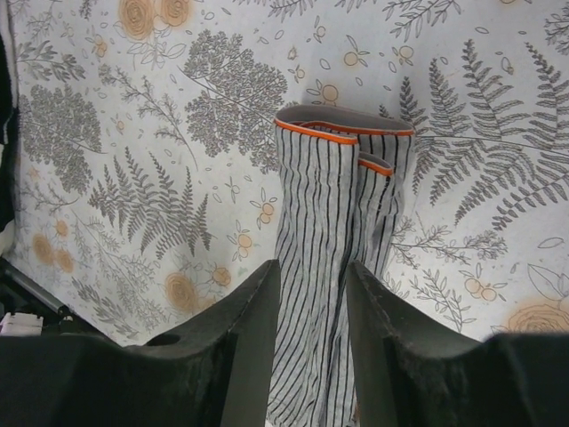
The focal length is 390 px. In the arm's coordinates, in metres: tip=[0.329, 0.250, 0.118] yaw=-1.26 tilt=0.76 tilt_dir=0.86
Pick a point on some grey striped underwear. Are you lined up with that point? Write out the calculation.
Grey striped underwear: at (342, 147)
Spot straight below the gripper: (377, 217)
Gap right in the image ≈ -0.012 m
Gap up in the image ≈ 0.041 m
Image right, in the arm's axes = (cos(yaw), sin(yaw)) = (cos(-1.26), sin(-1.26)) = (0.306, -0.952)
Image up, in the arm's axes = (-sin(yaw), cos(yaw)) = (0.952, 0.306)
Move = gap right × image right + gap up × image up = -0.012 × (0.306, -0.952) + 0.041 × (0.952, 0.306) = (0.035, 0.024) m
New position = tip + move = (0.329, 0.250) + (0.035, 0.024) = (0.364, 0.274) m
Distance to move = √(0.035² + 0.024²) = 0.042 m
Lined up (within 0.02 m)? 0.042 ≥ 0.02, so no
